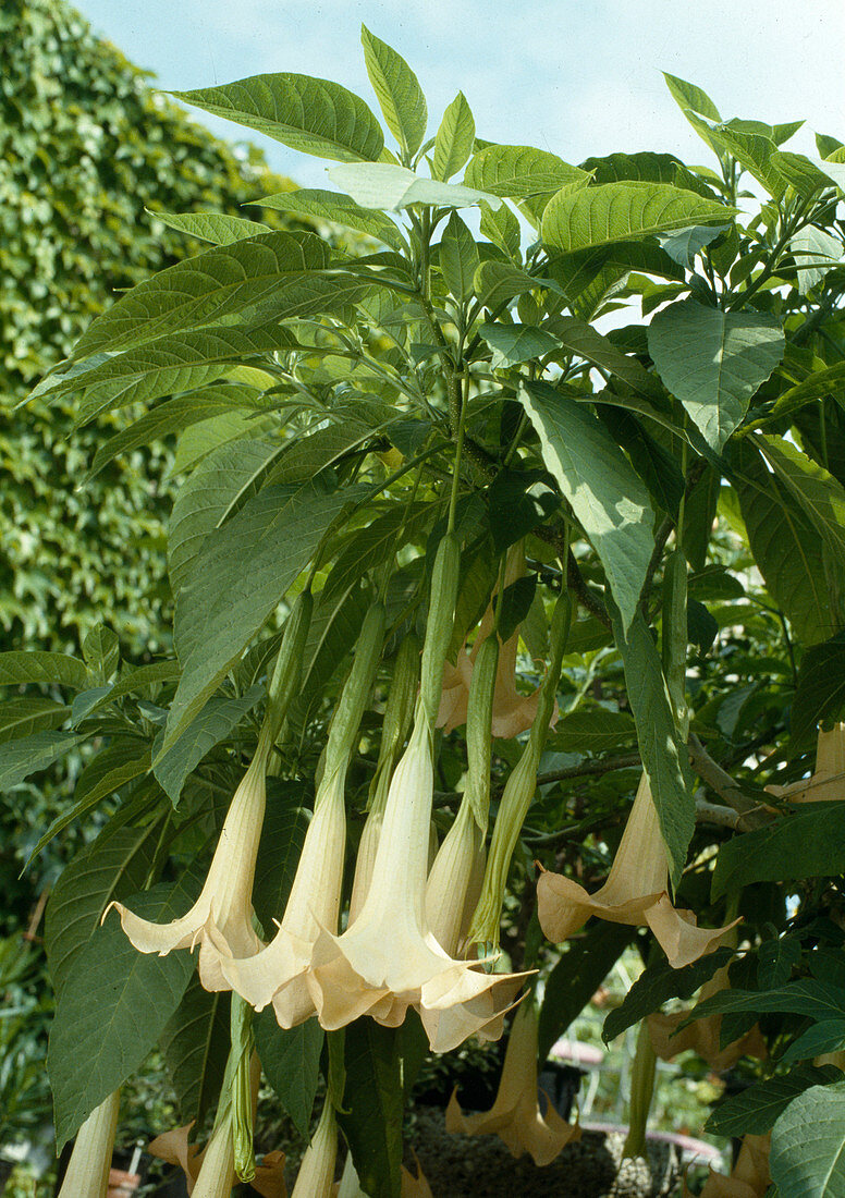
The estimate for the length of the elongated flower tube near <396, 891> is 26.8 cm.
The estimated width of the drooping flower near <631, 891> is 11.9 cm.
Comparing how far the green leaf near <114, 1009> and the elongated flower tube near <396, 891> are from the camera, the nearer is the elongated flower tube.
